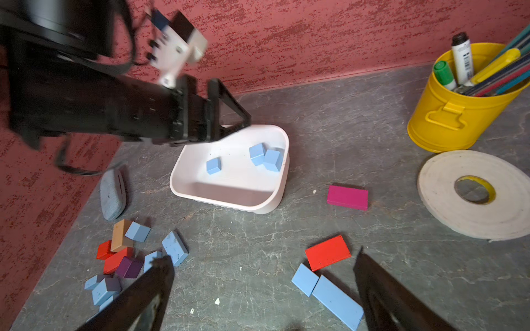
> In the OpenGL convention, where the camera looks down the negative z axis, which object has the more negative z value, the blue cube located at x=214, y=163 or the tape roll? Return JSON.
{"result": "the blue cube"}
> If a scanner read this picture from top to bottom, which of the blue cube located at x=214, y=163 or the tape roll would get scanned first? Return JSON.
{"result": "the blue cube"}
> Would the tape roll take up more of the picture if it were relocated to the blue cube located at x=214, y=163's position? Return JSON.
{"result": "no"}
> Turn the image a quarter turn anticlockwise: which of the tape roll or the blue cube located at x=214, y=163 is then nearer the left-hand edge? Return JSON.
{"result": "the blue cube"}
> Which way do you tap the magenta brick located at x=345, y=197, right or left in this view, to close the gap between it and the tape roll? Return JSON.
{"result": "right"}
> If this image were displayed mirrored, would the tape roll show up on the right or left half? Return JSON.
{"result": "left"}
